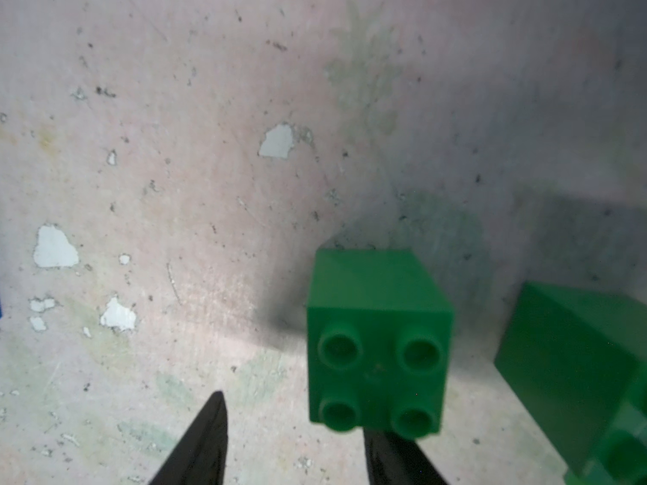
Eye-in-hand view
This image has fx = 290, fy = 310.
To point right at the green lego brick at (379,311), I need to shift 1.9 centimetres to the right and 4.8 centimetres up.
